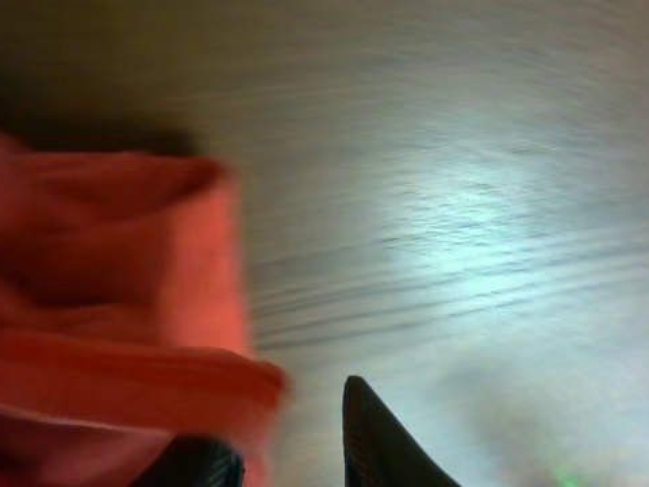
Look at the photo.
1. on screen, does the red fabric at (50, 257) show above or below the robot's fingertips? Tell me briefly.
In the photo, the red fabric at (50, 257) is above the robot's fingertips.
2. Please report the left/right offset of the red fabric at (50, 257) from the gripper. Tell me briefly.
It's 7.0 centimeters left.
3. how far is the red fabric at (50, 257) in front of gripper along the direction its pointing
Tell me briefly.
Around 3.9 centimeters forward.
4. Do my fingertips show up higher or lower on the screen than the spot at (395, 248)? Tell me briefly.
The fingertips are lower in the photo.
